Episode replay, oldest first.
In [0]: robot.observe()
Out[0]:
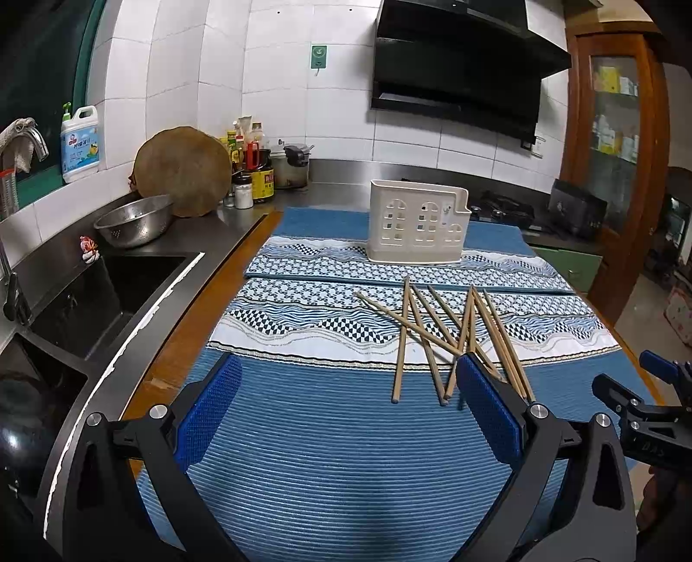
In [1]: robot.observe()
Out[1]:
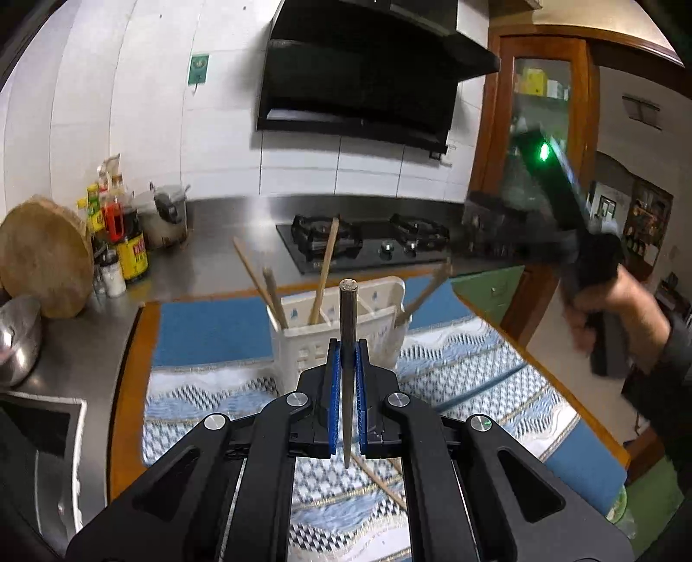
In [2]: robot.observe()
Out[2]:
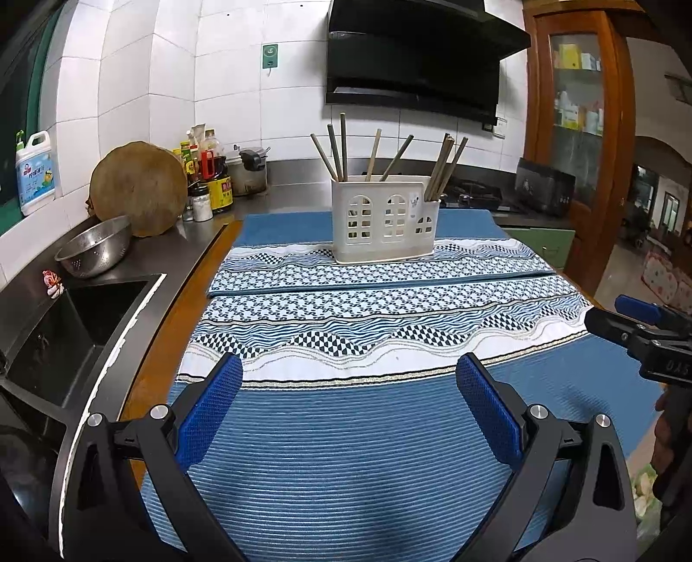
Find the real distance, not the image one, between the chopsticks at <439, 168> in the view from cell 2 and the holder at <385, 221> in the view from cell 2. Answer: approx. 5.0 inches
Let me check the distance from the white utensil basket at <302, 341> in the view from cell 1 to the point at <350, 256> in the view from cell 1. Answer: approx. 23.5 inches
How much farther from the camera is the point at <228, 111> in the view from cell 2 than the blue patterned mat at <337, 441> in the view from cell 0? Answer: 29.7 inches
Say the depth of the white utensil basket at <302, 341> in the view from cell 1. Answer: approx. 11.0 inches
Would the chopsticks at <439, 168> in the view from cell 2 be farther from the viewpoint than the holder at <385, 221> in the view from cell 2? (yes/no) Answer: no
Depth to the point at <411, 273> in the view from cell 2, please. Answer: approx. 17.2 inches
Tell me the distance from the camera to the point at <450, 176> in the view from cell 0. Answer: approx. 47.7 inches
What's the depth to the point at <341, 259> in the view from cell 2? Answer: approx. 18.2 inches
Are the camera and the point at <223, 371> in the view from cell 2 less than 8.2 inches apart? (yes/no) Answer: yes
